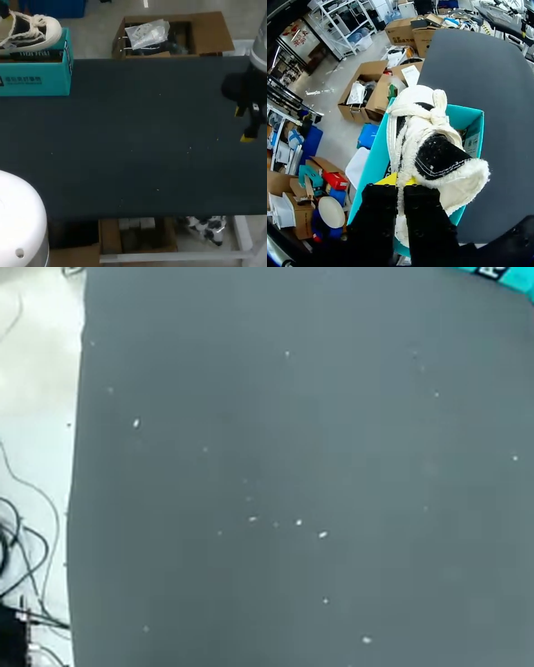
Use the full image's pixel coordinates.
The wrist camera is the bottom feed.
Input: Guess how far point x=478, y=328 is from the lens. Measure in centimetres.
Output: about 45.1 centimetres
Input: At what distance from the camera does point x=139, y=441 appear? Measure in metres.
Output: about 0.327 metres
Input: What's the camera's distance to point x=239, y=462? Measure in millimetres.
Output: about 330 millimetres
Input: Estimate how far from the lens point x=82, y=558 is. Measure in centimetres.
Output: about 28.5 centimetres
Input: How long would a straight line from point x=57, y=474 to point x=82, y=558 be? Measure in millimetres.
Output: about 838 millimetres
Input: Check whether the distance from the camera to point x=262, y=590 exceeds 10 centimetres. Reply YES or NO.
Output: YES
